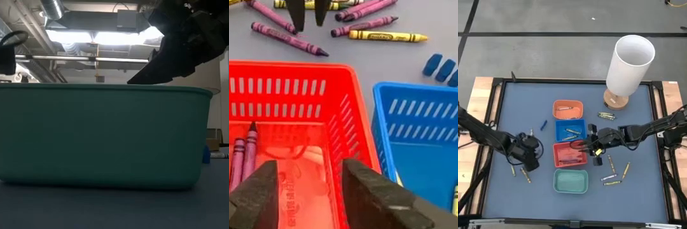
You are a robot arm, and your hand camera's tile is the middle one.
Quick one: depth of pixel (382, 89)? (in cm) 22.5 cm
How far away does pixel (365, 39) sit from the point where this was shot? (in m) 0.349 m
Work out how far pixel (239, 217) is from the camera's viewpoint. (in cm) 6.1 cm
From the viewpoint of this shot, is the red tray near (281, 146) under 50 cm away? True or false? true
